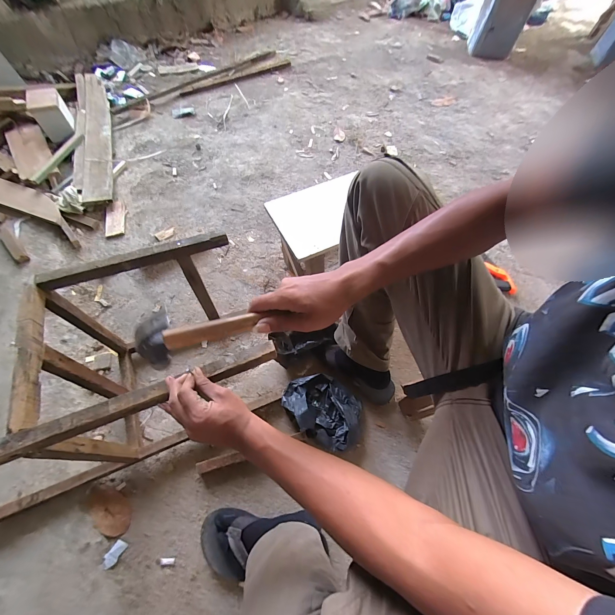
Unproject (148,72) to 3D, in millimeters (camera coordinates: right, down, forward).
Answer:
(-861, -1271, 1460)

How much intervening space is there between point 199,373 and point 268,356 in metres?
0.109

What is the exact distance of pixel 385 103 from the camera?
4.807 feet

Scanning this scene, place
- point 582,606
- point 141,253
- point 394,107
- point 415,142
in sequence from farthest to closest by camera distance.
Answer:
point 394,107 → point 415,142 → point 141,253 → point 582,606

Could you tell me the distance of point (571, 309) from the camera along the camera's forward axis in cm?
24.5

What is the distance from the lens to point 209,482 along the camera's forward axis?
63.6cm

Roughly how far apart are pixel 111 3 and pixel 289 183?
1.376 meters

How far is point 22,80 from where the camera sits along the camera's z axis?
1.294 m

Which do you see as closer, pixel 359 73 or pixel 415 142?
pixel 415 142

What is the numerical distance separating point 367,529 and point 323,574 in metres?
0.195

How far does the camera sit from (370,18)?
1962 mm

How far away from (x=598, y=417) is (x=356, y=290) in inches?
9.14

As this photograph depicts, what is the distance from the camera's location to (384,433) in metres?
0.696

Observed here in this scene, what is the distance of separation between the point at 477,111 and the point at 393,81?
51.0 centimetres

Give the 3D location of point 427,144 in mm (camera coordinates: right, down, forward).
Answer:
(561, -763, 1264)

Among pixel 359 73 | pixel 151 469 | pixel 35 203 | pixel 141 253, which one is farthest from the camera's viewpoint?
pixel 359 73

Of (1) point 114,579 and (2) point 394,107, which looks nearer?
(1) point 114,579

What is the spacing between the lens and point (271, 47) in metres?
1.640

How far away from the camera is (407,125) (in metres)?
1.355

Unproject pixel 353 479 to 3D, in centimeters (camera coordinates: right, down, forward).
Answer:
(4.9, 18.4, 28.9)

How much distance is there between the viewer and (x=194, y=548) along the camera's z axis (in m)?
0.585

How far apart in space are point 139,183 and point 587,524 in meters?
1.406

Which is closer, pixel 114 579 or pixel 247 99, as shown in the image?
pixel 114 579
